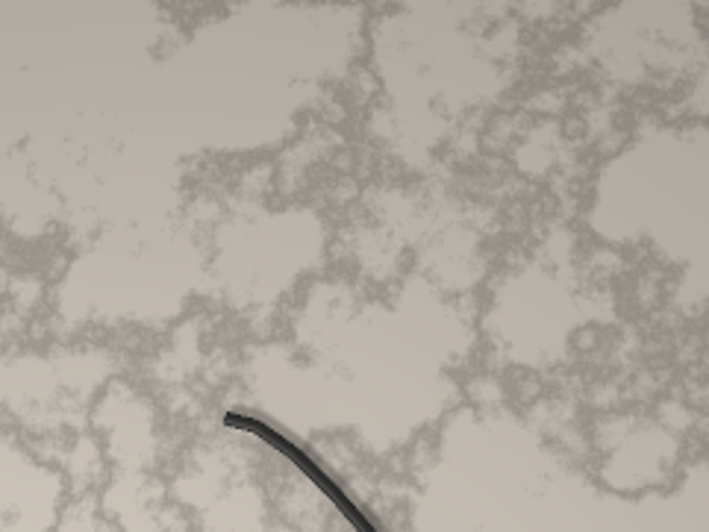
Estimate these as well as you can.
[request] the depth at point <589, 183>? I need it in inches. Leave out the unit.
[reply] 17.4
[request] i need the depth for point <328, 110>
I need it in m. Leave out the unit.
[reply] 0.460
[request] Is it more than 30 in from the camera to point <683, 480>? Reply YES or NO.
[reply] NO
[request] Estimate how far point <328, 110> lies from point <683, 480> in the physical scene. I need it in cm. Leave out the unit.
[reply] 22.9
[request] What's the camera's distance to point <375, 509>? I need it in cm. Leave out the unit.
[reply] 42.9
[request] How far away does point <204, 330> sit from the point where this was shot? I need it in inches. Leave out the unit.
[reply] 17.7
